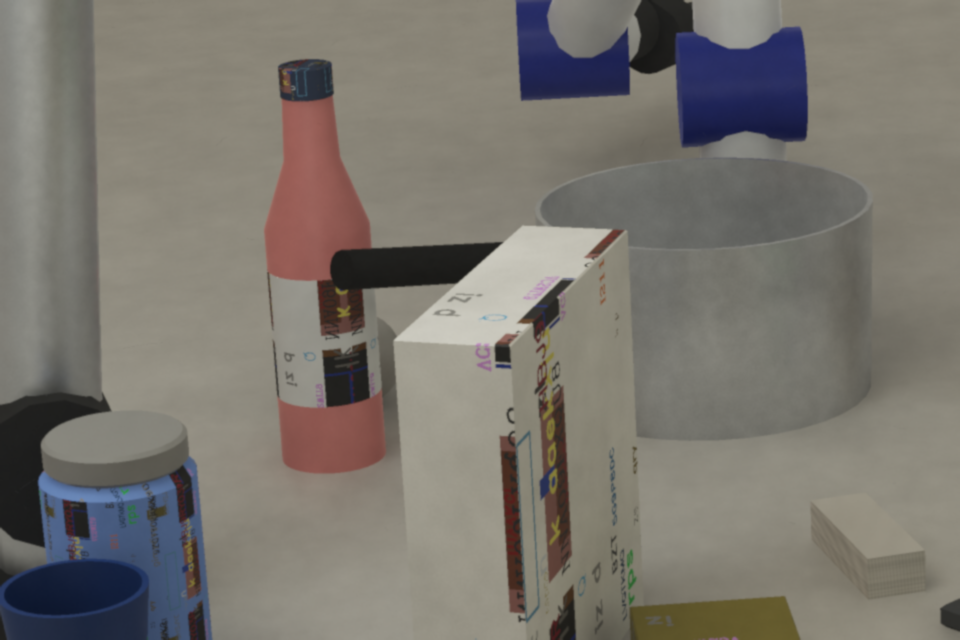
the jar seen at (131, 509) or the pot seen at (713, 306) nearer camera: The jar.
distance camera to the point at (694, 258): 1.74 meters.
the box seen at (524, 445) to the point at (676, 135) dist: 1.11 meters.
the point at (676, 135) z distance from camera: 2.44 meters.
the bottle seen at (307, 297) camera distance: 1.73 meters.
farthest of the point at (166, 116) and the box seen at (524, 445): The point at (166, 116).
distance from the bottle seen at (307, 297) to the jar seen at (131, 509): 0.33 meters.
